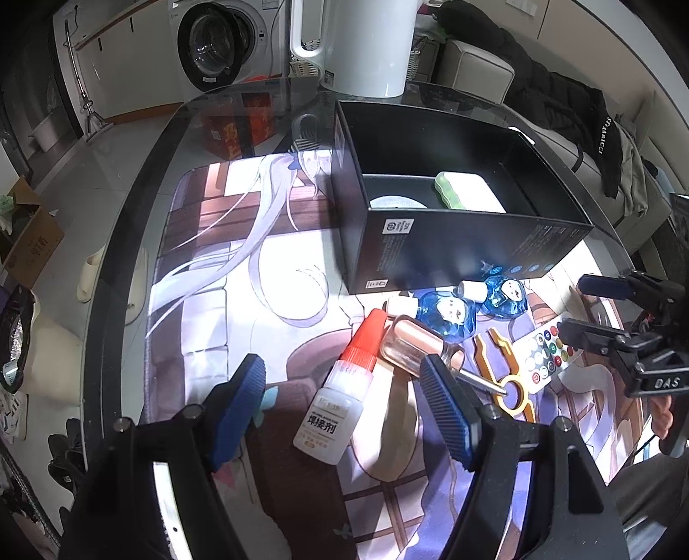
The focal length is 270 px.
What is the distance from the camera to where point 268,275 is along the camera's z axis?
16.8 centimetres

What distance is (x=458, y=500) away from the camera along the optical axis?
104 mm

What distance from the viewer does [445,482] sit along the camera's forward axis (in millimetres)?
111

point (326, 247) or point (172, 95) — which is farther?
point (172, 95)

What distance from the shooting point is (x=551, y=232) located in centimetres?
12.9

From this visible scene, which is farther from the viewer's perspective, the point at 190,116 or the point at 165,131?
the point at 190,116

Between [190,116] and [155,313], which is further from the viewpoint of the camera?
[190,116]

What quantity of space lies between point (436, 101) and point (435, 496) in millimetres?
522

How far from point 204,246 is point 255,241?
4.0 centimetres

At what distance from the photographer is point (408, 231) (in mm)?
117

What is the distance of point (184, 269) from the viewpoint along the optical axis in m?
0.17

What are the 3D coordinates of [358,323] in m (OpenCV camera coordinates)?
(0.008, 0.026, 0.157)

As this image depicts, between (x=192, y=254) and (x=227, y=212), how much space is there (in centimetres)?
4.5

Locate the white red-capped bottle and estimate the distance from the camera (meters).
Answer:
(343, 390), 0.119 meters

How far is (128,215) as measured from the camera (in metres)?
0.20

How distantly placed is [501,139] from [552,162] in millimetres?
286

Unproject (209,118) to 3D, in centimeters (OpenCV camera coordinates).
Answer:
(-19.5, -23.5, 29.9)

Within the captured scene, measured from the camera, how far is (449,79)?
0.67 m
